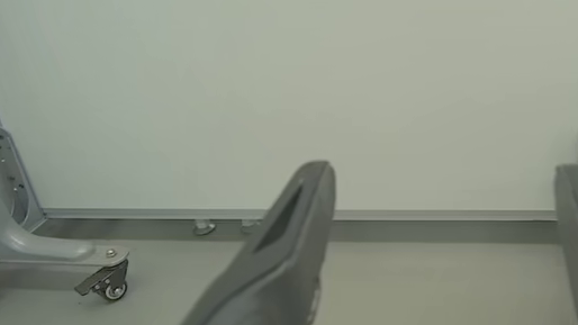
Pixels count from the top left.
(1) Let me know the depth of point 20,82. Answer in mm.
Solution: 977
(2) Is point 128,41 in front of point 215,224, as seen from the camera? Write 1 for yes and 0 for no.
Solution: 1
(3) How far back from the lens is point 36,323 (mm)?
Solution: 946
(4) depth from camera for point 127,123
Answer in mm.
Solution: 959
(5) So how far is point 215,224 from point 36,323 (mm)?
Solution: 305
